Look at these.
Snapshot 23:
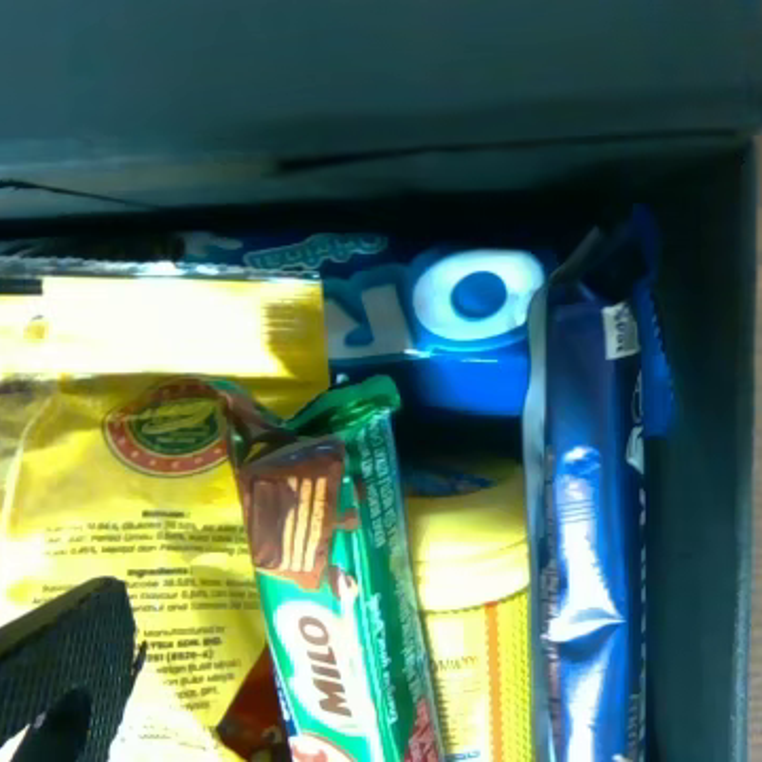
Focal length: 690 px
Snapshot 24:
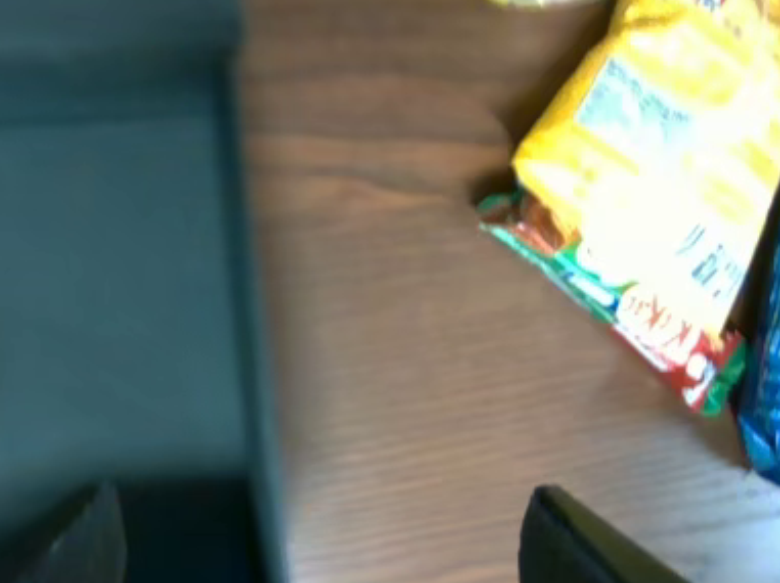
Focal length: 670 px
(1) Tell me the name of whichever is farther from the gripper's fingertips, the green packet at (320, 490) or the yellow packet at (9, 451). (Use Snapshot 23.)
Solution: The yellow packet
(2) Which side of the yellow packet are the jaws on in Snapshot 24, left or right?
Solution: Left
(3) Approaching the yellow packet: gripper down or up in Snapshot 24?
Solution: Up
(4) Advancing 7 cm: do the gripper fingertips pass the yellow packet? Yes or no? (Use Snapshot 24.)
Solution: No
